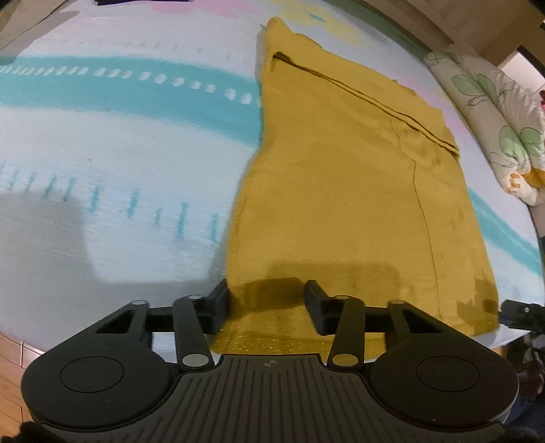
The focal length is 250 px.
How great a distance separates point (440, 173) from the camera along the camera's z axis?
0.998 ft

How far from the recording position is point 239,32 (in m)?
0.278

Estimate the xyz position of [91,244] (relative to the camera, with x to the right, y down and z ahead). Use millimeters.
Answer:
(-100, 8, 118)

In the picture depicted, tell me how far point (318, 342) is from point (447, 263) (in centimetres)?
18.8

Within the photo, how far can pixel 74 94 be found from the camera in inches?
5.78

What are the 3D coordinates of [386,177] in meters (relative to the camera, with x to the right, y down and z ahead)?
(0.119, -0.055, 0.238)

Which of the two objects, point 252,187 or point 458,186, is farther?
point 458,186

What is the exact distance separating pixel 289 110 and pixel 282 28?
0.205m

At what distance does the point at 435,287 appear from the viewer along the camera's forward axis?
0.665 ft

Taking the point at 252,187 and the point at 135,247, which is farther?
the point at 252,187

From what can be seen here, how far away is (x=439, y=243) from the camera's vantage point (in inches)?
9.11

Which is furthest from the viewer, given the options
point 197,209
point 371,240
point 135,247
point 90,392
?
point 371,240

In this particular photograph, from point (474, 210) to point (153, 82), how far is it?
0.479 metres

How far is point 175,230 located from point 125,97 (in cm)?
12.9

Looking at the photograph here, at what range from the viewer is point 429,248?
220mm

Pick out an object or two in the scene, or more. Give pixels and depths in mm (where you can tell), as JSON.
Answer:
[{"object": "mustard yellow knit garment", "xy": [340, 187], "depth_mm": 205}, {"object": "floral quilt", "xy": [494, 129]}, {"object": "white fleece blanket", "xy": [119, 136], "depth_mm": 150}]

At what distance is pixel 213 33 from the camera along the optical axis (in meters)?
0.255

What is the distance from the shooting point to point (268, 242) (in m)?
0.156
